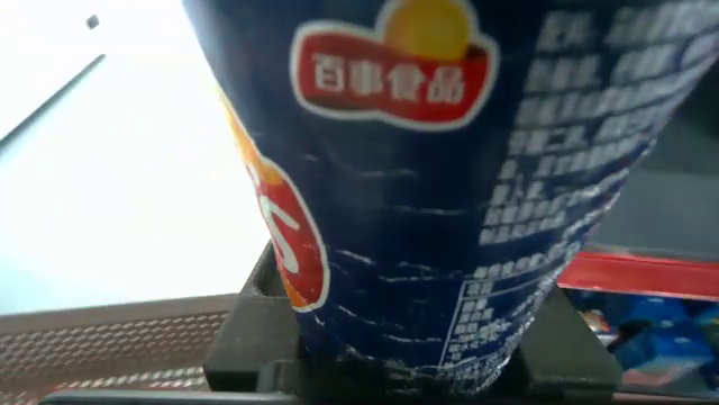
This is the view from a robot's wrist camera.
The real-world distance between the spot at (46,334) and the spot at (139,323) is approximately 71 millimetres.
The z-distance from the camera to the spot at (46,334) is 312 millimetres.
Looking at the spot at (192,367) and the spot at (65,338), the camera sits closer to the spot at (65,338).
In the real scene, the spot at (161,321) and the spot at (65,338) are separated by 77 millimetres, point to point.
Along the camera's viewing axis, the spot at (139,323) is 333 millimetres out.
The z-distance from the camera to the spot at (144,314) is 336 millimetres.
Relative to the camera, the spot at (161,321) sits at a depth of 339 millimetres.
